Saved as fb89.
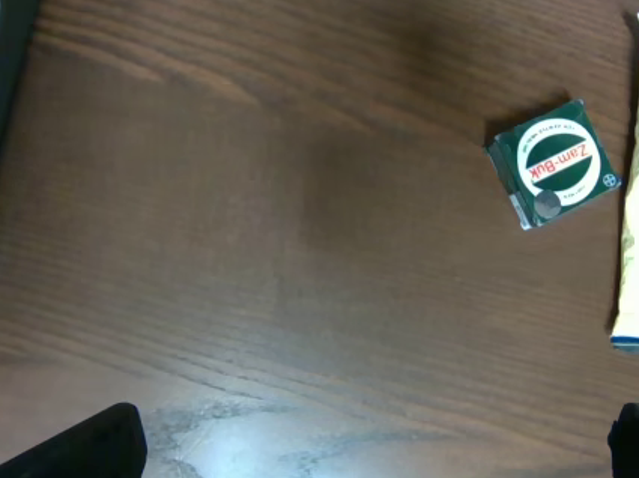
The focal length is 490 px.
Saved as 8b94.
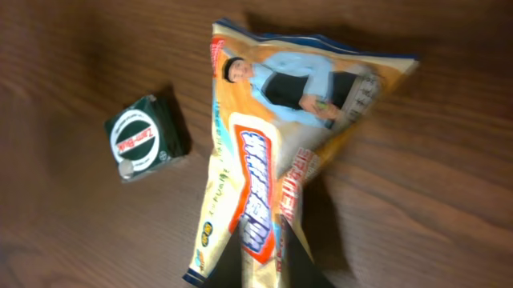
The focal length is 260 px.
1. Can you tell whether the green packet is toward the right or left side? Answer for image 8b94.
Left
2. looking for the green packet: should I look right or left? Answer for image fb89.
Right
